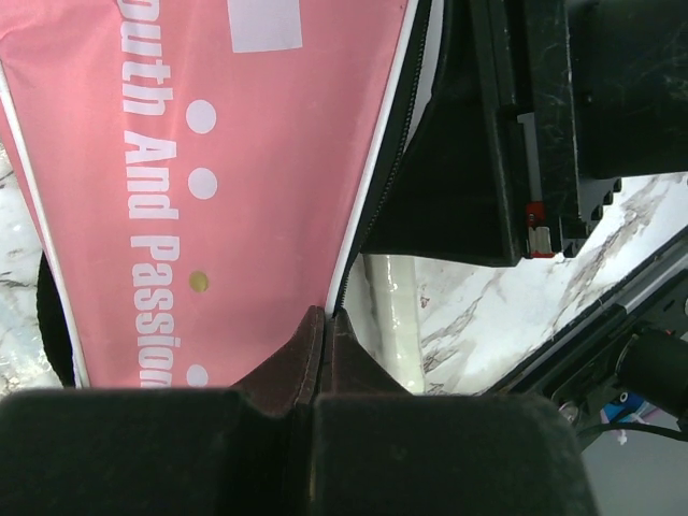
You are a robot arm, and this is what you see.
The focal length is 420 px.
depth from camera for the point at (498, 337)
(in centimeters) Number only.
31

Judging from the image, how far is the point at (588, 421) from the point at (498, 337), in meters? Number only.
0.17

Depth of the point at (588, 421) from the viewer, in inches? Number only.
15

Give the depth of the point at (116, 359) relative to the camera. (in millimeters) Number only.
185

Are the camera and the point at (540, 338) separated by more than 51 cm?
no

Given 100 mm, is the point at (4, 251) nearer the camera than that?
no

